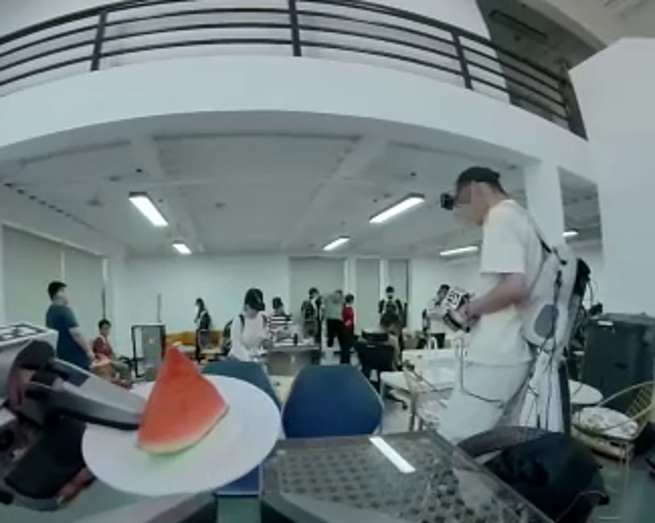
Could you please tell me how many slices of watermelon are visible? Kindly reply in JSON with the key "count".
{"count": 1}
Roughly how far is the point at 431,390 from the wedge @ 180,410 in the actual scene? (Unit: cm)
239.8
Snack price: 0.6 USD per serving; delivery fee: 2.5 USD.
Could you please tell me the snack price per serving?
0.6 USD per serving
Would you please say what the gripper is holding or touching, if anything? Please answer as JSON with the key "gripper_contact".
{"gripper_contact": "a white plate with a piece of red fruit on it"}
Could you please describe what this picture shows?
A wide view of a busy indoor room with a balcony railing above, several people standing around tables and chairs, and food on a round dish in the foreground beside a robotic gripper.
